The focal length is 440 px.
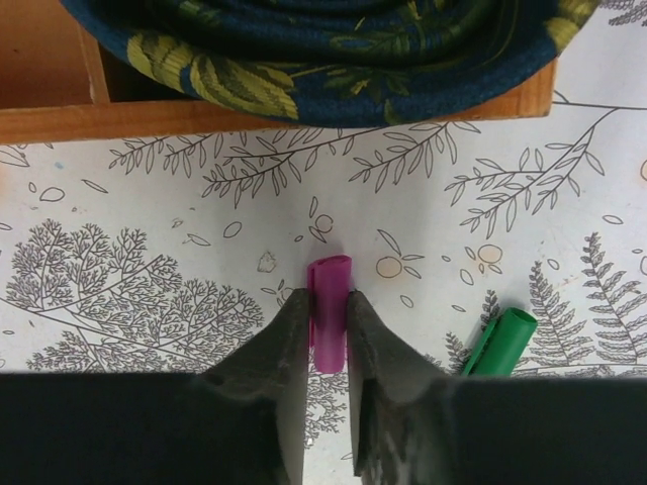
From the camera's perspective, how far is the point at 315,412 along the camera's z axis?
0.556 feet

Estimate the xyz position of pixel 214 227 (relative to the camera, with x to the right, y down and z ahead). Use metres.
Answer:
(-0.036, -0.005, 0.146)

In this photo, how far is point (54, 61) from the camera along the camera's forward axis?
4.99 inches

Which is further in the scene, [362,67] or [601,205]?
[601,205]

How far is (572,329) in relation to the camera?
0.505 ft

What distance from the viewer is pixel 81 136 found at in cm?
8.9

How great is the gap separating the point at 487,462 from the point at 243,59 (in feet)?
0.225

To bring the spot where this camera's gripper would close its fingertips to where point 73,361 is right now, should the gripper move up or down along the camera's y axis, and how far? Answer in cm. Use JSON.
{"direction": "down", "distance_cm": 2.6}

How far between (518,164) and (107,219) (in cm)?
13.4

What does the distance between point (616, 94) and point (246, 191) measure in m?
0.116

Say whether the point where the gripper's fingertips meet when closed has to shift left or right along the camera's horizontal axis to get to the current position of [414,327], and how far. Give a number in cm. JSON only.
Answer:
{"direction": "right", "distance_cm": 3.1}

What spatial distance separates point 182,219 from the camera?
145mm

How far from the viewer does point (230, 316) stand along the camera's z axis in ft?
0.514

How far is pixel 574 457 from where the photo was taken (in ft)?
0.100

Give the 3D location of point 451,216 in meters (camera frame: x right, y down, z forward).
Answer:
(0.042, -0.008, 0.142)

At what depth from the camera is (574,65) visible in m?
0.126

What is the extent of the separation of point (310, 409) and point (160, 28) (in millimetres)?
141

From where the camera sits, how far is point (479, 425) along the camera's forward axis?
3.2cm

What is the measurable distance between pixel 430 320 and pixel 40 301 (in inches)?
5.48

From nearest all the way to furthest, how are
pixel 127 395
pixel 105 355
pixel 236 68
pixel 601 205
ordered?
pixel 127 395, pixel 236 68, pixel 601 205, pixel 105 355

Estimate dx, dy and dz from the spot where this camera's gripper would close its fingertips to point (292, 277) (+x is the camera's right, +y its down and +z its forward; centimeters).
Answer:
(-1.2, -0.7, 0.2)

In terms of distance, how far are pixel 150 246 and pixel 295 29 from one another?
3.83 inches

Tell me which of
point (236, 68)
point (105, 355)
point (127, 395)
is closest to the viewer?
point (127, 395)

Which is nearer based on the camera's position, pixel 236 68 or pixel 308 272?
pixel 236 68

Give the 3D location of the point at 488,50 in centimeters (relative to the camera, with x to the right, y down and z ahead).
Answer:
(2.5, -3.0, 6.7)

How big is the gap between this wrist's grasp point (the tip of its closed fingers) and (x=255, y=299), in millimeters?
26

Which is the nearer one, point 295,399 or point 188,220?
point 295,399
